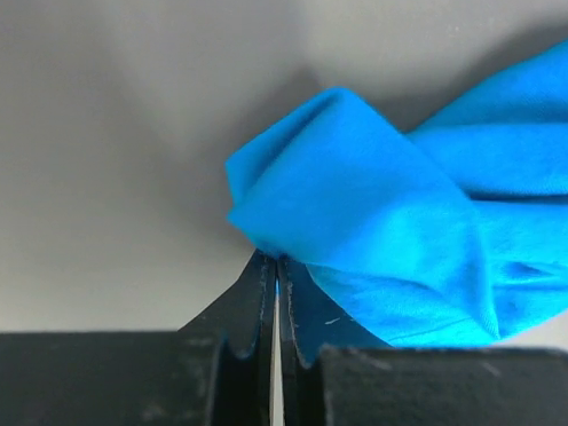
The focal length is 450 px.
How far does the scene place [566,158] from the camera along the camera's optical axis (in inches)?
5.08

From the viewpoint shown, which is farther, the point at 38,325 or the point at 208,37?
the point at 38,325

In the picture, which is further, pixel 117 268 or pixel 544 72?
pixel 117 268

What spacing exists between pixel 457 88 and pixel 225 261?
9.6 cm

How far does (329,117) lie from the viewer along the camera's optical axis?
125 millimetres

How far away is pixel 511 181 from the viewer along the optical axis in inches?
5.20

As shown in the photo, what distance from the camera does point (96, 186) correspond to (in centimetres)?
13.9

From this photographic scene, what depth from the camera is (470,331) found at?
0.528 feet

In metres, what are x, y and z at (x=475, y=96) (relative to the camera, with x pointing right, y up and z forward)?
(0.057, 0.034, 0.132)

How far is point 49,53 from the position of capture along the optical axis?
0.12 metres

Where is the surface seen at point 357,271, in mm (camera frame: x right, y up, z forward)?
(22, -17, 133)

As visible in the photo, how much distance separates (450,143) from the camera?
13.1 cm

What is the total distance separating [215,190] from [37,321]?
8.7cm

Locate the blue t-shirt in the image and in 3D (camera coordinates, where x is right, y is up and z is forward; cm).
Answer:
(407, 210), at (3.5, 0.1, 12.6)

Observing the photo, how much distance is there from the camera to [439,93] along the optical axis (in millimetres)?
137

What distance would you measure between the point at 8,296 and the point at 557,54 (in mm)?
195

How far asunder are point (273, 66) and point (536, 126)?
0.08 metres
